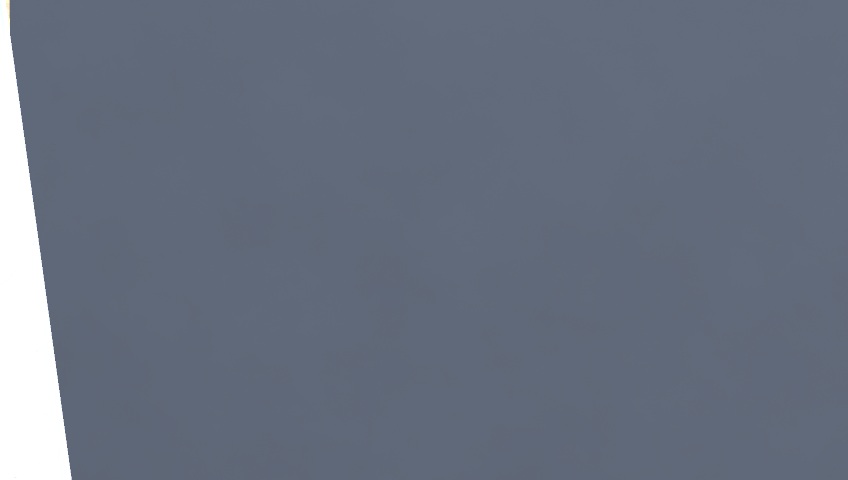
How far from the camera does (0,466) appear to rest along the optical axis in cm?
81.8

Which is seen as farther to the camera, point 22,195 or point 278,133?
point 278,133

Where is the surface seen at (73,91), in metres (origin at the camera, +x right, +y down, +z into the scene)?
(-0.169, -0.072, 1.300)

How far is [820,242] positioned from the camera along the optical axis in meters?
1.25

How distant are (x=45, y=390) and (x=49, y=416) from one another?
0.01 meters

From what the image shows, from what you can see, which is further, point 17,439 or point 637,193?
point 637,193

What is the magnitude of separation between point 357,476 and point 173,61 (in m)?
0.25

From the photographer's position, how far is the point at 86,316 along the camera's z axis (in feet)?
4.49

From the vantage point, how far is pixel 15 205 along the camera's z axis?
2.568 ft

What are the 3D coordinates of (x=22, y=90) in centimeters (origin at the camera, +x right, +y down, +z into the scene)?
(-19.5, -7.2, 130.7)

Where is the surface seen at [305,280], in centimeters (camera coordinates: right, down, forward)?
(-5.8, 2.0, 132.7)

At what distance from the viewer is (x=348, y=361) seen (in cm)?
134.7

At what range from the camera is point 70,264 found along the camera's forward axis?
1.35 m

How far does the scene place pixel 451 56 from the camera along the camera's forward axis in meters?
1.24

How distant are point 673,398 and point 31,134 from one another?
1.113 ft

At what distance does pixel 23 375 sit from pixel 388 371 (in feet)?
1.79

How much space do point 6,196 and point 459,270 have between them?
54.5 centimetres

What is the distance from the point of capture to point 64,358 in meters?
1.39

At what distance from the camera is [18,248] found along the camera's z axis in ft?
2.59

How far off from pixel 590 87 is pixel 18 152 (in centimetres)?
49.8

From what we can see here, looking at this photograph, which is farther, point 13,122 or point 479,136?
point 479,136
